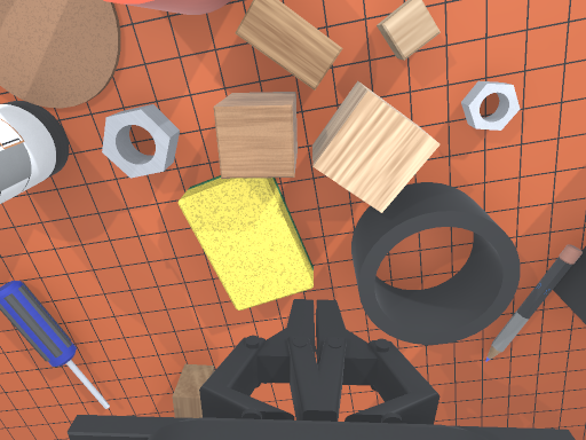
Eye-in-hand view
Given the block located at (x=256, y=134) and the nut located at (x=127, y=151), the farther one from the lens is the nut.
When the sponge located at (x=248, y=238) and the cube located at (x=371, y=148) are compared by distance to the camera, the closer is the cube.
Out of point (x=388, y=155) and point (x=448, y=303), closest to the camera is point (x=388, y=155).
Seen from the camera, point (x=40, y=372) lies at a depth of 354 mm.
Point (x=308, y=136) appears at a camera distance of 257 mm.
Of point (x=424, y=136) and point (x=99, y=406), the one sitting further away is point (x=99, y=406).
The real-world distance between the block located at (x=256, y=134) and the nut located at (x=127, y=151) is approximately 101 mm.
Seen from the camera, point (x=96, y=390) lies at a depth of 345 mm.
